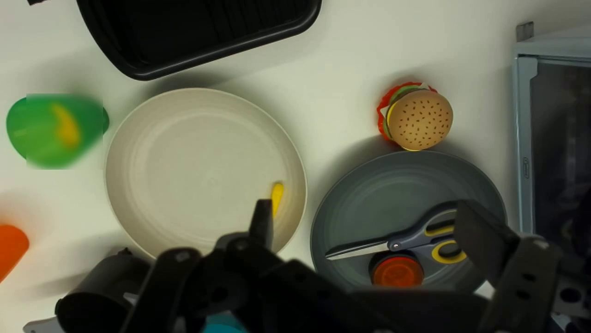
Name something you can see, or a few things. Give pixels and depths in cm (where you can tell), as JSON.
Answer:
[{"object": "gray plate", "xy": [378, 203], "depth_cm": 45.0}, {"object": "blurred green cup", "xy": [39, 131], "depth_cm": 38.0}, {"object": "yellow chip", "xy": [277, 197]}, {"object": "pale plate", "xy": [203, 162], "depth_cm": 43.7}, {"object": "table", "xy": [350, 79], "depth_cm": 40.4}, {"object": "toaster oven", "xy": [554, 138], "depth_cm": 37.0}]

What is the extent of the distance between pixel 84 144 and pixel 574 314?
432mm

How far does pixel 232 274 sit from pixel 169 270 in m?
0.021

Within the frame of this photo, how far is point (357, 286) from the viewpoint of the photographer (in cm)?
49.1

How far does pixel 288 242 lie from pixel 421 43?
28.9 cm

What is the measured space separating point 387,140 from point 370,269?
7.16 inches

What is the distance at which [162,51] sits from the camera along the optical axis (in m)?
0.397

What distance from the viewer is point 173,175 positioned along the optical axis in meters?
0.444

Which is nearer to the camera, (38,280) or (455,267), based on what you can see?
(455,267)

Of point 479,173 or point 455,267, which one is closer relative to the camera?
point 479,173

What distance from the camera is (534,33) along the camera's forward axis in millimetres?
383

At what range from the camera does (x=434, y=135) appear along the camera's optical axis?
1.194 feet

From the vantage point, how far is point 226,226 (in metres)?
0.469

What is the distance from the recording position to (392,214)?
0.455m

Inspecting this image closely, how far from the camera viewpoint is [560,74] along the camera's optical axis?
336 mm

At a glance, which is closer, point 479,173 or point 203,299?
point 203,299

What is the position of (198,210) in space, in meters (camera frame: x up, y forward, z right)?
(-0.058, 0.461, -0.133)

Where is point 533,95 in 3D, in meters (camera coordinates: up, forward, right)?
(0.075, 0.353, 0.246)
